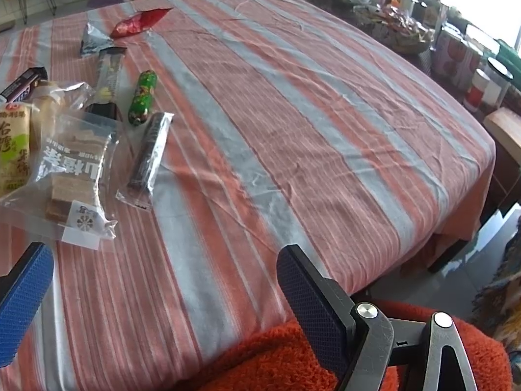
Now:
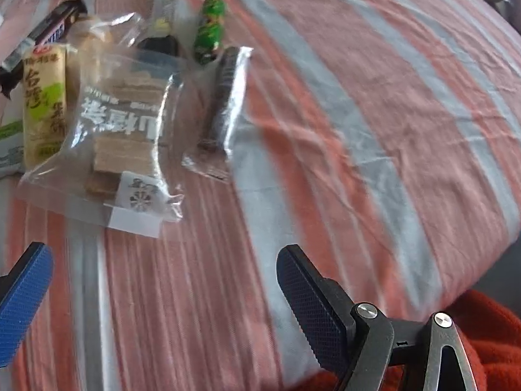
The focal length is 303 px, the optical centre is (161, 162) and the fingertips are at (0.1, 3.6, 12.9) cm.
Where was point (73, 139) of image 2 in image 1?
[37, 175]
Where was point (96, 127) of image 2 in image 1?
[53, 168]
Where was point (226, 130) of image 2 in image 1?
[149, 174]
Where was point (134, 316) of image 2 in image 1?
[80, 309]
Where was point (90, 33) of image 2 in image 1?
[49, 96]
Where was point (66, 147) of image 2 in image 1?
[32, 181]
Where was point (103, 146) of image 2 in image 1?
[58, 182]
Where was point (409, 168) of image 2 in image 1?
[297, 196]
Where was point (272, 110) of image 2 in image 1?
[185, 160]
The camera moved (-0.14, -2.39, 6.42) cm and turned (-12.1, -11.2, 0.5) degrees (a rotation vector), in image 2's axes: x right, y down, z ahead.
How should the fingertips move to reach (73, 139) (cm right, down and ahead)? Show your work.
In image 1: (37, 175)
Lens distortion: too large to triangulate
Estimated depth ≈ 16.9 cm
Right of the camera ≈ -5.1 cm
Down from the camera ≈ -1.3 cm
Offset = (right, down, depth) - fingertips = (-5.1, -1.3, 16.9) - (0.1, 3.6, 12.9) = (-5.2, -4.9, 4.0) cm
Would the fingertips close on that exact spot? no
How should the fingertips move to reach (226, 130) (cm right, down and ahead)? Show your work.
In image 1: (149, 174)
Lens distortion: small
With the camera's turn undone = (149, 174) rotated by (12.1, 11.2, -0.5) degrees = (209, 109)
Disparity in y = 109 - 130 = -21 px
Pixels from centre = 109 - 162 = -53 px
Depth = (focal length × move down - pixels from centre × move ahead) / disparity = (303 × (-2.39) - (-53) × 6.42) / (-21) = (-724.17 - (-340.26)) / (-21) = -383.91 / (-21) = 18.3 cm
Right of the camera = (x - centre x) × depth / focal length = (226 - 161) × 18.3 / 303 = 3.9 cm
Down from the camera = (y - centre y) × depth / focal length = (130 - 162) × 18.3 / 303 = -1.9 cm
Offset = (right, down, depth) - fingertips = (3.9, -1.9, 18.3) - (0.1, 3.6, 12.9) = (3.8, -5.5, 5.4) cm
Would the fingertips close on that exact spot? no
